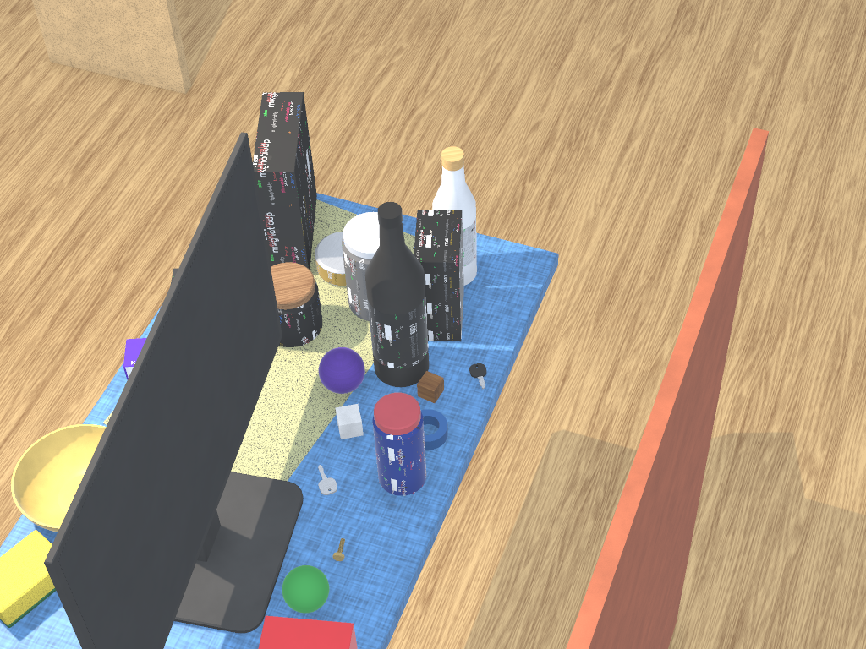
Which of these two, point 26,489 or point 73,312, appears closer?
point 26,489

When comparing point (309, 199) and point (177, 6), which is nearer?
point (309, 199)

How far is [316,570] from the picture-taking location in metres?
1.743

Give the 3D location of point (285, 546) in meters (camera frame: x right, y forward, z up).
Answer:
(-0.184, 1.814, -0.276)

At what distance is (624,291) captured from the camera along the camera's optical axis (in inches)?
132.06

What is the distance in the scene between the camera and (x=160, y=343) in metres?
1.499

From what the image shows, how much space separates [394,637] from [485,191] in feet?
4.058

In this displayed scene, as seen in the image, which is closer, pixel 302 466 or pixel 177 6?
pixel 302 466

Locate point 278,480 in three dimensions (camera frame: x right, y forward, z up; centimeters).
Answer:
(-19.9, 187.9, -20.1)

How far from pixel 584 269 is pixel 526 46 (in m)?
0.835

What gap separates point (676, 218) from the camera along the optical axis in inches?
137.86

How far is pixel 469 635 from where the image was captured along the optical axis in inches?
109.82

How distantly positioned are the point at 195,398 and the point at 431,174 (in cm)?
206.1

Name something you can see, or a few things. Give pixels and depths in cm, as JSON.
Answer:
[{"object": "ball", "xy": [342, 370], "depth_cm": 193.5}]

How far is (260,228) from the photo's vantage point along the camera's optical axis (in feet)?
5.849

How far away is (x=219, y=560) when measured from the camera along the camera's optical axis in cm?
180.3

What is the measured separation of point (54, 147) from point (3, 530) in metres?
1.164

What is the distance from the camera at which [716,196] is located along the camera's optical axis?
11.634ft
